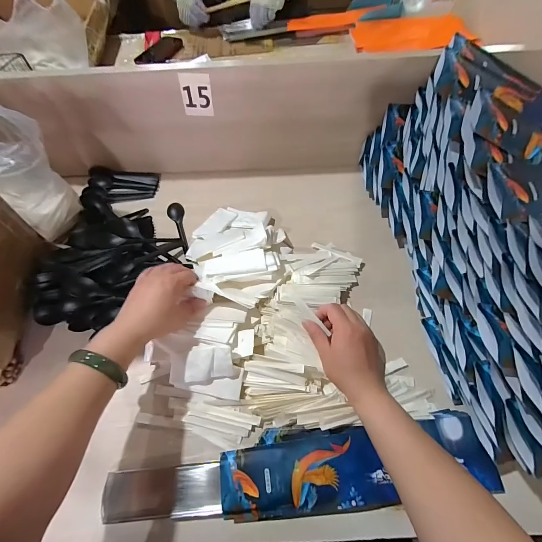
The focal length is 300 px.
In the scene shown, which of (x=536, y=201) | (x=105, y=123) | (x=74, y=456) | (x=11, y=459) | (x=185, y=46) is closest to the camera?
(x=11, y=459)

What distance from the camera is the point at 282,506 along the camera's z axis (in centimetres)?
34.6

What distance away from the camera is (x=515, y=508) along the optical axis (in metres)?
0.354

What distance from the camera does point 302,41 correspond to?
85.3 centimetres

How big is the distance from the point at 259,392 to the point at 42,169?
495 millimetres

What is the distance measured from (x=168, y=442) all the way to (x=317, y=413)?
20.7 cm

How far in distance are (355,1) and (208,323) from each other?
104.5 centimetres

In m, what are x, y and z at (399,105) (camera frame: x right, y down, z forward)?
(0.218, -0.283, 0.513)

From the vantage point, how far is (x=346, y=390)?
389 millimetres

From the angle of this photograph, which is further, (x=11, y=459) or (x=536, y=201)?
(x=536, y=201)

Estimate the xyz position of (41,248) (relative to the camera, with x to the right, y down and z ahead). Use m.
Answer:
(-0.397, -0.038, 0.505)

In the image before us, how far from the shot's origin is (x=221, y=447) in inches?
15.50

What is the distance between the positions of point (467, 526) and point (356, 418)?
13.8 cm

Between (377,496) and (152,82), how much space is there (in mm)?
660

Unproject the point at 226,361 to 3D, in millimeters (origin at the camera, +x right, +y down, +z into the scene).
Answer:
(-61, 125, 406)

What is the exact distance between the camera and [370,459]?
0.366m

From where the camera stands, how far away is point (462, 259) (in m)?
0.388

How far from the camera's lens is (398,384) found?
1.390ft

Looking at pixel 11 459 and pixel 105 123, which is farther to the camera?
pixel 105 123

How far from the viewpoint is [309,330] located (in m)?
0.439

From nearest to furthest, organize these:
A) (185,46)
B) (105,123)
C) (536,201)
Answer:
(536,201) < (105,123) < (185,46)

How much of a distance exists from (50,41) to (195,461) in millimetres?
863

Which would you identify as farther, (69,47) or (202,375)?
(69,47)
